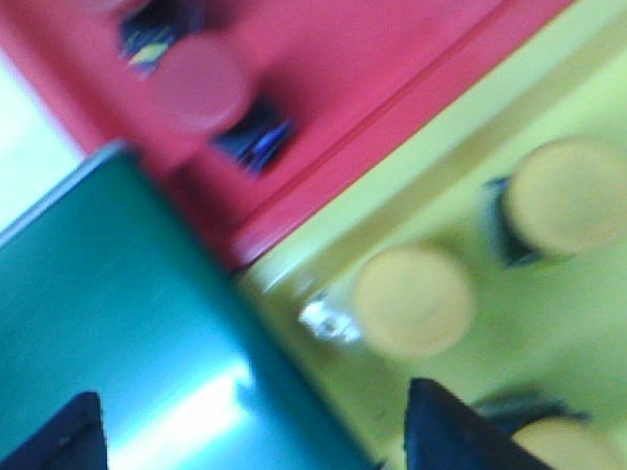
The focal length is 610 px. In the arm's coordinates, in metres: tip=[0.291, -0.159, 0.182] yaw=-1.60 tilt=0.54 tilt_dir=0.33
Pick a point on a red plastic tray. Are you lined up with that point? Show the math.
Red plastic tray: at (358, 61)
Going straight down, the gripper lands at: (323, 394)
Error right in the image: about 0.017 m
Error up in the image: about 0.147 m
Image right, in the arm's axes = (cos(yaw), sin(yaw)) = (cos(-1.60), sin(-1.60)) = (-0.029, -1.000)
Image up, in the arm's axes = (-sin(yaw), cos(yaw)) = (1.000, -0.029)
Move = error right * image right + error up * image up = 0.017 * (-0.029, -1.000) + 0.147 * (1.000, -0.029) = (0.147, -0.021) m
Goal = tip + move = (0.291, -0.159) + (0.147, -0.021) = (0.438, -0.180) m
Distance to move = sqrt(0.147^2 + (-0.021)^2) = 0.148 m
Lined up (within 0.02 m)? 0.148 >= 0.02, so no
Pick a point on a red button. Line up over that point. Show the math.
Red button: at (204, 87)
Going straight down, the gripper lands at: (323, 394)
Error right in the image: about -0.035 m
Error up in the image: about 0.108 m
Image right, in the arm's axes = (cos(yaw), sin(yaw)) = (cos(-1.60), sin(-1.60)) = (-0.029, -1.000)
Image up, in the arm's axes = (-sin(yaw), cos(yaw)) = (1.000, -0.029)
Move = error right * image right + error up * image up = -0.035 * (-0.029, -1.000) + 0.108 * (1.000, -0.029) = (0.109, 0.032) m
Goal = tip + move = (0.291, -0.159) + (0.109, 0.032) = (0.400, -0.127) m
Distance to move = sqrt(0.109^2 + 0.032^2) = 0.114 m
Lined up before the move (within 0.02 m)? 0.114 >= 0.02, so no
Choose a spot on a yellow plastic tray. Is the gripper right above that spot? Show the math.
Yellow plastic tray: at (560, 328)
Going straight down, the gripper lands at: (323, 394)
Error right in the image: about 0.093 m
Error up in the image: about 0.023 m
Image right, in the arm's axes = (cos(yaw), sin(yaw)) = (cos(-1.60), sin(-1.60)) = (-0.029, -1.000)
Image up, in the arm's axes = (-sin(yaw), cos(yaw)) = (1.000, -0.029)
Move = error right * image right + error up * image up = 0.093 * (-0.029, -1.000) + 0.023 * (1.000, -0.029) = (0.020, -0.094) m
Goal = tip + move = (0.291, -0.159) + (0.020, -0.094) = (0.311, -0.253) m
Distance to move = sqrt(0.020^2 + (-0.094)^2) = 0.096 m
Lined up (within 0.02 m)? 0.096 >= 0.02, so no
